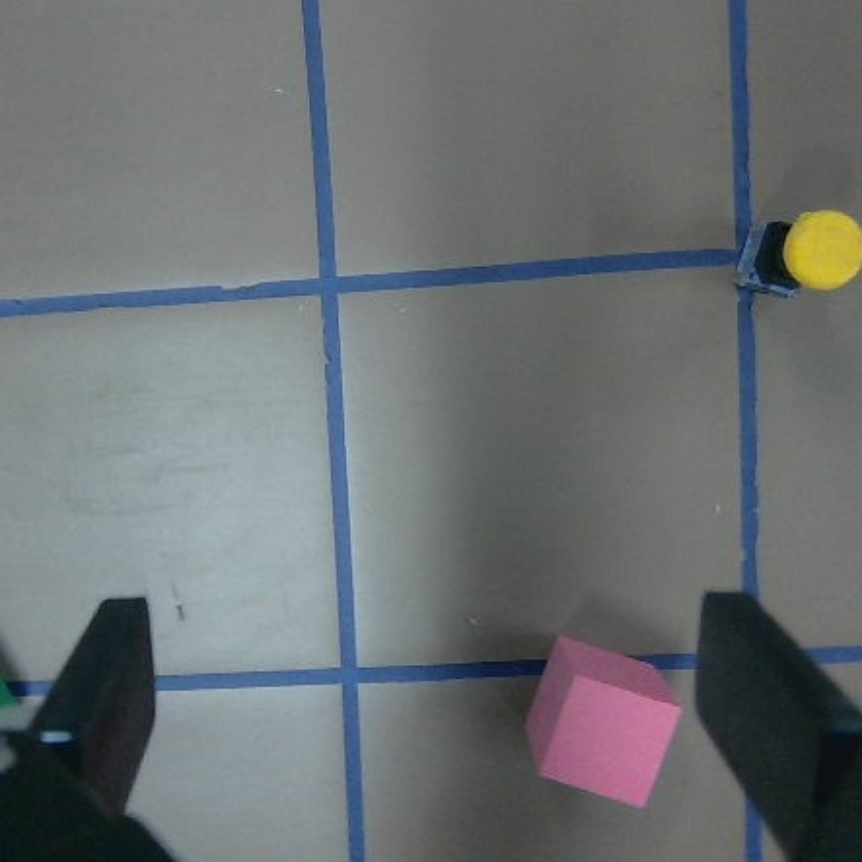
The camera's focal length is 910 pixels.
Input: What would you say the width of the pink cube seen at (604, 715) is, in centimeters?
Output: 7.7cm
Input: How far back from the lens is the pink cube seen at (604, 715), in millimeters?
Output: 480mm
